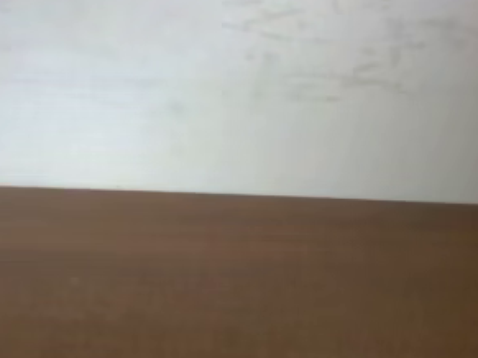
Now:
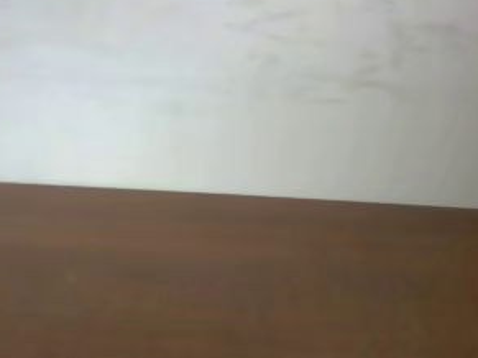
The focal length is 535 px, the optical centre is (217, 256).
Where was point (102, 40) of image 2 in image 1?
[101, 42]
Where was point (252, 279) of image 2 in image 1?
[254, 279]
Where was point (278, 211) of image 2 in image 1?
[280, 210]
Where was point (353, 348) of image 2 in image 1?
[357, 346]
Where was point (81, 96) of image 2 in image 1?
[81, 98]
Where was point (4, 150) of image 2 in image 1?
[5, 154]
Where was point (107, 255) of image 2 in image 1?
[110, 257]
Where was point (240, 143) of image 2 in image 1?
[241, 143]
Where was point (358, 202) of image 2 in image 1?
[360, 200]
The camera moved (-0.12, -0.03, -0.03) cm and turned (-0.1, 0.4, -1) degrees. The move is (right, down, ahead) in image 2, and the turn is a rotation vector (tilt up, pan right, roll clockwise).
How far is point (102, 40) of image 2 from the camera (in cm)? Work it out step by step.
Same point in image 1: (101, 42)
Lens distortion: small
Without the rotation = (101, 42) rotated by (0.1, -0.4, 1) degrees = (101, 39)
Disparity in x = 101 − 102 = -1 px, too small to triangulate
Estimated depth ≈ 55.7 cm
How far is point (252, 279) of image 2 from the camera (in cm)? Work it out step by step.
Same point in image 1: (254, 279)
Lens distortion: small
Without the rotation = (254, 279) rotated by (0.1, -0.4, 1) degrees = (250, 279)
Disparity in x = 250 − 252 = -2 px, too small to triangulate
Estimated depth ≈ 46.8 cm
